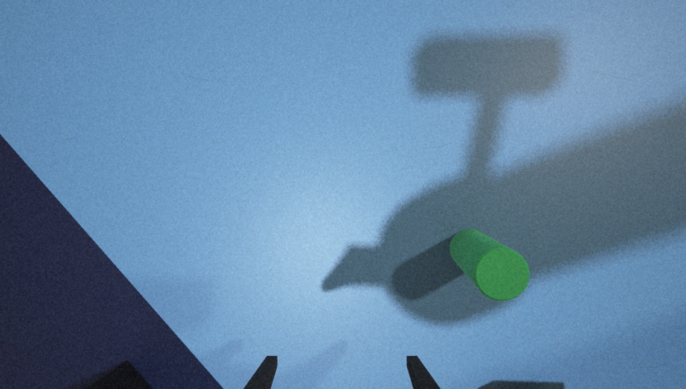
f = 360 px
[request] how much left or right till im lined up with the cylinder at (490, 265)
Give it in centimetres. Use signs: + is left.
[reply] -6.8
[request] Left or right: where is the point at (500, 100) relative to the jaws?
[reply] right
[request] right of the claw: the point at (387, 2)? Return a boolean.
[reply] true
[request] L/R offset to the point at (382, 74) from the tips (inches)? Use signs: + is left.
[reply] -1.0
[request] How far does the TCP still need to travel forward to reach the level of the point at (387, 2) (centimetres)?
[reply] 7.0
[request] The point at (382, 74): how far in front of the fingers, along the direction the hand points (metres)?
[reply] 0.070
